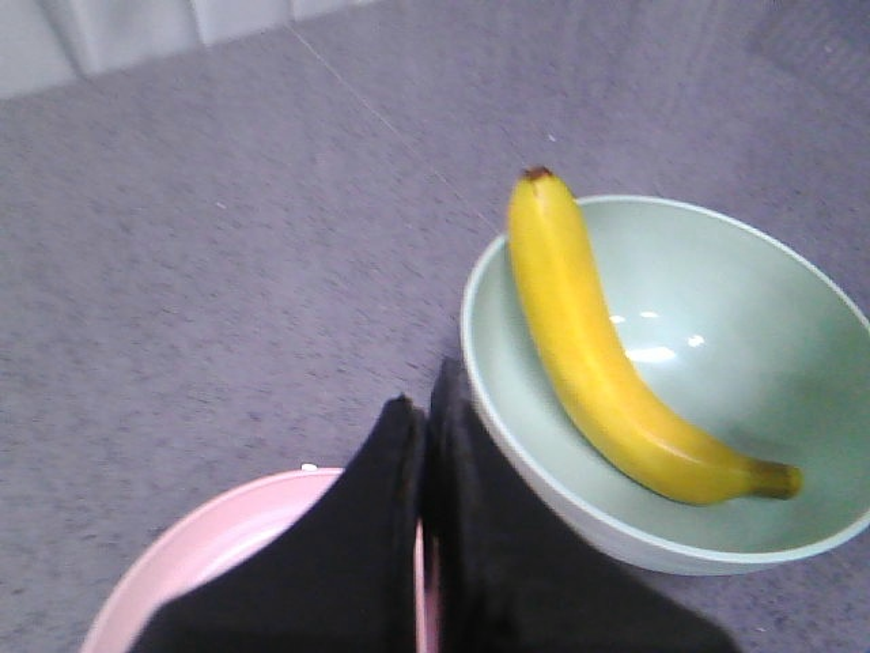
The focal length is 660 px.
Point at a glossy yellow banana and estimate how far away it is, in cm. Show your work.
Location: (672, 456)
Edge pixels: (507, 228), (729, 498)
Span in pixels = √((729 − 507)² + (498 − 228)²) = 350 px
Physical span ≈ 16.9 cm
Depth = focal length × physical span ÷ span in pixels = 660 × 16.9 ÷ 350 = 31.9 cm
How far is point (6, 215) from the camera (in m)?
0.47
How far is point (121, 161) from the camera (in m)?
0.51
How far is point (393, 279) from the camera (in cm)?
45.3
